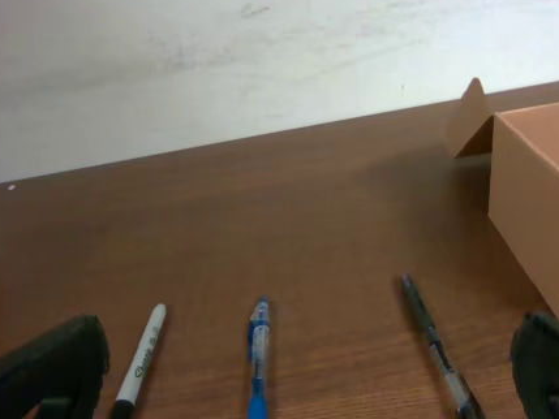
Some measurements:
Someone meant to say 'the left one' of the blue pen at <259, 327> and the marker at <129, 388>, as the camera sees them, but said 'the right one' by mistake. Which did they intend, the marker at <129, 388> or the blue pen at <259, 327>? the marker
Which of the blue pen at <259, 327> or the marker at <129, 388> could be slid right, as the camera sees it, without getting any closer to the other? the blue pen
